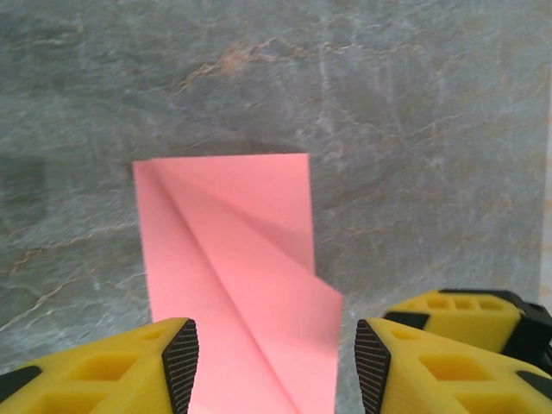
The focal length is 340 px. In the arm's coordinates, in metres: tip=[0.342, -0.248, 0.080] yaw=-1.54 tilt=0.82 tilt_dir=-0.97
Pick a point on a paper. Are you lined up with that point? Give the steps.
Paper: at (246, 259)
Where the gripper would land if lowered vertically: (172, 286)
Error right in the image ~ 0.038 m
Error up in the image ~ 0.007 m
Image right, in the arm's axes = (cos(yaw), sin(yaw)) = (cos(-1.54), sin(-1.54)) = (0.031, -1.000)
Image up, in the arm's axes = (-sin(yaw), cos(yaw)) = (1.000, 0.031)
Move = error right * image right + error up * image up = 0.038 * (0.031, -1.000) + 0.007 * (1.000, 0.031) = (0.008, -0.038) m
Target = tip + move = (0.342, -0.248) + (0.008, -0.038) = (0.350, -0.286) m
Length of the move = sqrt(0.008**2 + (-0.038)**2) = 0.039 m
Lined up (within 0.02 m)? 0.039 >= 0.02, so no
